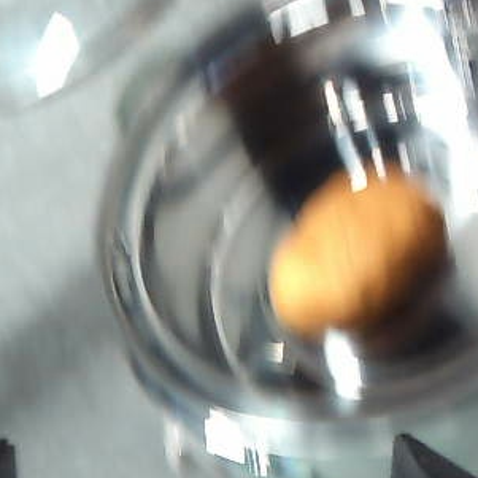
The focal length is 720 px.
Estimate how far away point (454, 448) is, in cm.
26.4
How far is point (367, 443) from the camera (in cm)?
25.6
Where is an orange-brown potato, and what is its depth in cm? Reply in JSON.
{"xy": [359, 250], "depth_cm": 32.4}
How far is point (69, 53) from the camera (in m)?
0.653
